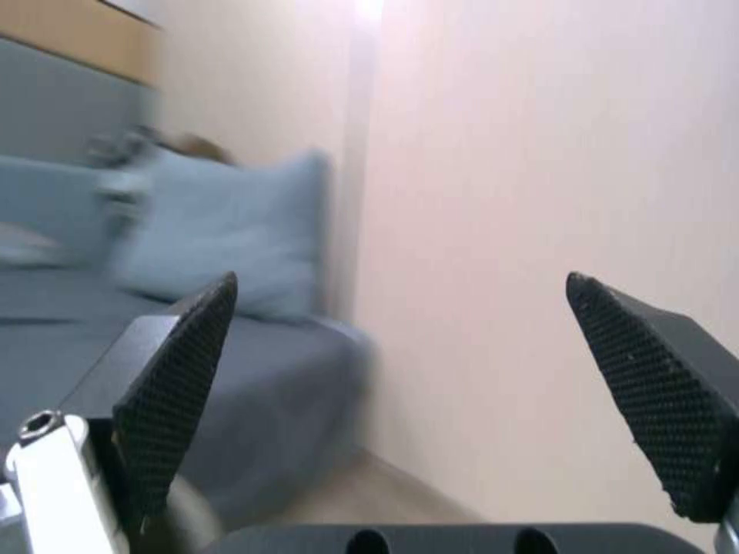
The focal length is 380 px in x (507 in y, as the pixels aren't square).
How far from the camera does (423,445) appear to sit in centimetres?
101.7

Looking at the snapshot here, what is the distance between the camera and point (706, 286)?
2.146 ft

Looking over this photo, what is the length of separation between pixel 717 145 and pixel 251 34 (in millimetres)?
1251

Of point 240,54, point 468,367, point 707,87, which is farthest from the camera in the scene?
point 240,54

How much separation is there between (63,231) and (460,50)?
145.8 cm

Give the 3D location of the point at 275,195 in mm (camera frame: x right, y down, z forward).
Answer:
(-277, -182, 1092)

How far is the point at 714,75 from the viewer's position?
2.033 feet

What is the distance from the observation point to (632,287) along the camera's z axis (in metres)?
0.718

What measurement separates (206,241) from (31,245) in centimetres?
68.6

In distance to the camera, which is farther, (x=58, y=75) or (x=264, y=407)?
(x=58, y=75)

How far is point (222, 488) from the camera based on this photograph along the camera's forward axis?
2.157ft

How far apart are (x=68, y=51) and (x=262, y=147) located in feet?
2.908

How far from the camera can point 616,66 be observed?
694 millimetres

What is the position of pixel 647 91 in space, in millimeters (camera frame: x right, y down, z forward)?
(496, -254, 673)

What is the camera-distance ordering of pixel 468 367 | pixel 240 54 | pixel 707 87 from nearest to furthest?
pixel 707 87 → pixel 468 367 → pixel 240 54

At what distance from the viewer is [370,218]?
1.052 meters

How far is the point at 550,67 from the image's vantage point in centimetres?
75.9

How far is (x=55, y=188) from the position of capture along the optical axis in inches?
54.00

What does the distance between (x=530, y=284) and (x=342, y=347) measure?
46.1 centimetres

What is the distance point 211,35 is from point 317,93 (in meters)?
0.569

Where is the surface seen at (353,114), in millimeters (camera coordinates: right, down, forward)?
(-50, -345, 1050)

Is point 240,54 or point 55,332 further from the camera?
point 240,54

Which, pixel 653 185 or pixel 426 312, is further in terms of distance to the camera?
pixel 426 312
